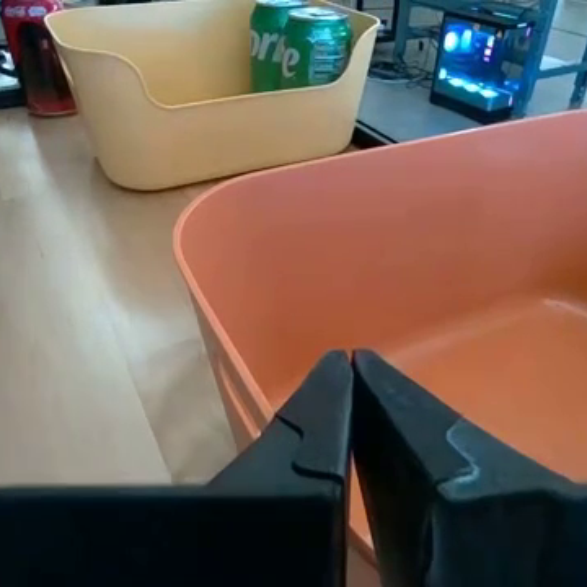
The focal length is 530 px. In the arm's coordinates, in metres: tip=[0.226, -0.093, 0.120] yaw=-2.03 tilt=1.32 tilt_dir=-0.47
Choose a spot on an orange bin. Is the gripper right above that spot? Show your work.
Orange bin: at (563, 278)
Where the gripper would land: below the picture
Gap right in the picture ≈ 0.157 m
Gap up in the picture ≈ 0.196 m
Picture right, in the arm's axes = (cos(yaw), sin(yaw)) = (cos(-2.03), sin(-2.03)) = (-0.443, -0.896)
Picture up, in the arm's axes = (-sin(yaw), cos(yaw)) = (0.896, -0.443)
Move = gap right × picture right + gap up × picture up = 0.157 × (-0.443, -0.896) + 0.196 × (0.896, -0.443) = (0.106, -0.227) m
New position = tip + move = (0.226, -0.093) + (0.106, -0.227) = (0.332, -0.320) m
Distance to move = √(0.106² + (-0.227)²) = 0.251 m
Lined up (within 0.02 m)? 0.251 ≥ 0.02, so no
